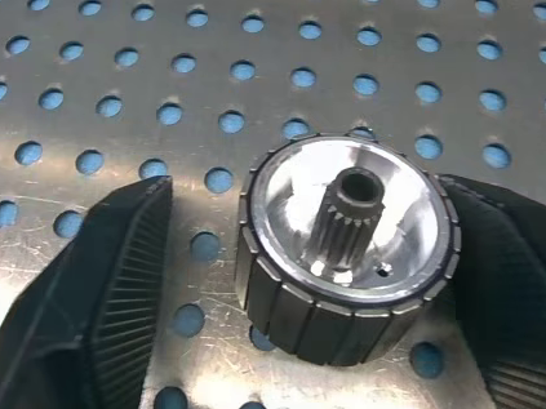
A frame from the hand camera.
the metal roller z-depth:
8.0cm
the metal roller width estimate:
3.6cm
